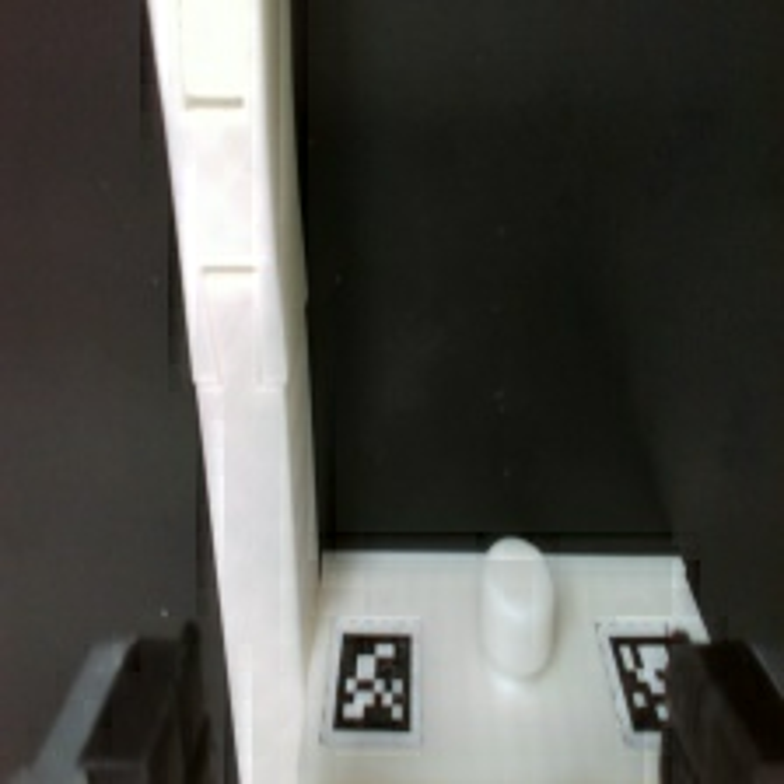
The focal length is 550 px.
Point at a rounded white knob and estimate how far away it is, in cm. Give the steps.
Pixel: (519, 593)
Edges: (481, 609), (554, 609)
Span in pixels = 554 - 481 = 73 px
Physical span ~ 2.0 cm
Distance = focal length * physical span / span in pixels = 550 * 2.0 / 73 = 15.1 cm
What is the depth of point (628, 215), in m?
0.146
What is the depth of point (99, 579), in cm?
18.2
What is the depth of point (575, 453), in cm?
16.5
